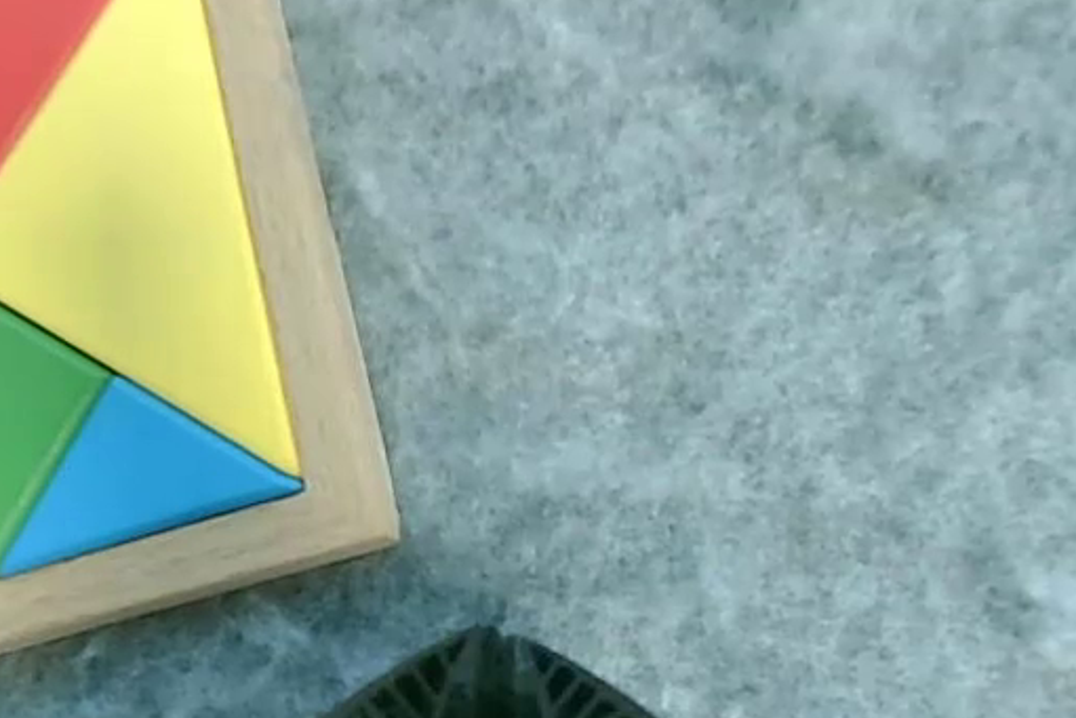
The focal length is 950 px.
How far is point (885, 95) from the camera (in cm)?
13.8
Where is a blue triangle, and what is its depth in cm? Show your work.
Position in the image: (142, 474)
Edge pixels: (107, 386), (151, 534)
Apparent size = √((151 - 107)² + (534 - 386)²) = 154 px
Actual size ≈ 2.3 cm
Depth = focal length × actual size / apparent size = 950 × 2.3 / 154 = 14.2 cm
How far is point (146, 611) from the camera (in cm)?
14.2
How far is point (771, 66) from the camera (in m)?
0.14
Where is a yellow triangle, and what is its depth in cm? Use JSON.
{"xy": [108, 232], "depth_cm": 14.1}
